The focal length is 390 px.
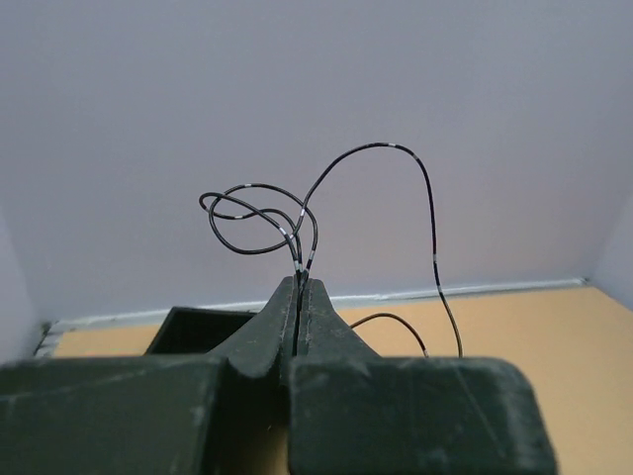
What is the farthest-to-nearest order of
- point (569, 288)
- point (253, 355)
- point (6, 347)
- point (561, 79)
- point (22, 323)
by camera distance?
point (569, 288) → point (561, 79) → point (22, 323) → point (6, 347) → point (253, 355)

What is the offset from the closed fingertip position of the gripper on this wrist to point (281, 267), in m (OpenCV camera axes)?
(-0.065, 0.029, 0.573)

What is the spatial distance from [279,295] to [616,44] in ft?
2.690

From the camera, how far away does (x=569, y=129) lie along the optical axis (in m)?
0.715

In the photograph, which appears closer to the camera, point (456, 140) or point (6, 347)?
point (6, 347)

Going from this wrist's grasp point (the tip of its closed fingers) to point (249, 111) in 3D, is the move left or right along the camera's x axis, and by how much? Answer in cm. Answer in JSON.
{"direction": "left", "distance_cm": 9.7}

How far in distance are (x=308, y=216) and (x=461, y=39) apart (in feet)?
1.209

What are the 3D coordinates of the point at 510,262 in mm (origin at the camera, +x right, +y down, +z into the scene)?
(424, 43, 853)

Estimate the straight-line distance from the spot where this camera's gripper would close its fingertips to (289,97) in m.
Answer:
0.487

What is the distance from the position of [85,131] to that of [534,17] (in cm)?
69.3

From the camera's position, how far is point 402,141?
2.138 feet

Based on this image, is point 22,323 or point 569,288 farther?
point 569,288

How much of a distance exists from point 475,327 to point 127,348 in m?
0.609

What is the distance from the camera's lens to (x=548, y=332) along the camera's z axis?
725 mm

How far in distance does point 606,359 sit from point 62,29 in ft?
3.165

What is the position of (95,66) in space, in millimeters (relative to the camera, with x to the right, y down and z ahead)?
(-293, -230, 500)

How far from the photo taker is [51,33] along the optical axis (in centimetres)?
47.3

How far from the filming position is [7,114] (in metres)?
0.504

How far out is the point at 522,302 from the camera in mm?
810

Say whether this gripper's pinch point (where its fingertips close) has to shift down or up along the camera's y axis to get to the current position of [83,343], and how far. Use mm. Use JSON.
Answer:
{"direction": "down", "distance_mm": 144}

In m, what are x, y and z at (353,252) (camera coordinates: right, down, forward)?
(0.065, 0.019, 0.742)

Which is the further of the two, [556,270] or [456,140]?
[556,270]

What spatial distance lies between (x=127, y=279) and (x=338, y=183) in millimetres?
399

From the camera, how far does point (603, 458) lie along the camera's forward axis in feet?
1.649

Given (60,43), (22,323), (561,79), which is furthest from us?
(561,79)

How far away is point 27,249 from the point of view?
1.955ft

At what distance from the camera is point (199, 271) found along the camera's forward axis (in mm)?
686
